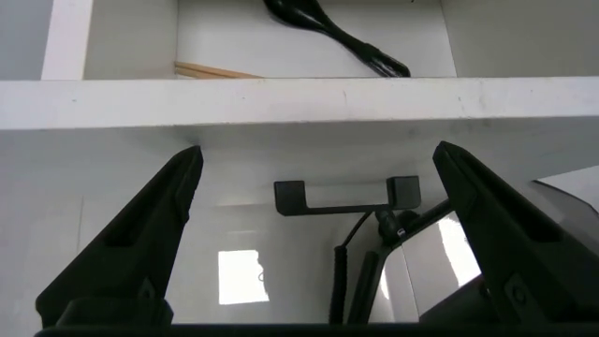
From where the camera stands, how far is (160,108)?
11.3 cm

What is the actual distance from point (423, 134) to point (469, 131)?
0.069 feet

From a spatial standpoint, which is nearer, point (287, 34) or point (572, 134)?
point (572, 134)

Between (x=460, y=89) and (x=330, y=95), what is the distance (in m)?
0.05

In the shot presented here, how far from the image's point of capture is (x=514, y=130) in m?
0.14

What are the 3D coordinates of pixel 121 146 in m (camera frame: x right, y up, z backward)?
(-0.075, 0.012, -0.130)

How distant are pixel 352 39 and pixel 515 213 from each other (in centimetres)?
26.9

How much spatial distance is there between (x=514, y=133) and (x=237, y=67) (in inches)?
9.84

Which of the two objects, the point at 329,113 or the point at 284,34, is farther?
the point at 284,34

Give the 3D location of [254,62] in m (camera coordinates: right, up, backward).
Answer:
(-0.044, 0.113, -0.310)

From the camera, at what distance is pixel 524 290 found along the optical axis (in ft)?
0.27

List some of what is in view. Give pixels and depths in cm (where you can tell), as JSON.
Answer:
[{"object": "handle", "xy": [339, 211]}, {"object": "spoon", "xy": [338, 34], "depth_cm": 31.4}]

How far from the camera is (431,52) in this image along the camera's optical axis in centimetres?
31.6

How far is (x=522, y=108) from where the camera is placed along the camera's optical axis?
12.6cm

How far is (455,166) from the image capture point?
0.12m

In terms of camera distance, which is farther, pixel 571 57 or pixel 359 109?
pixel 571 57

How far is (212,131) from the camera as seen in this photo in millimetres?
119

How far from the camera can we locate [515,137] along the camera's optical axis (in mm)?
146
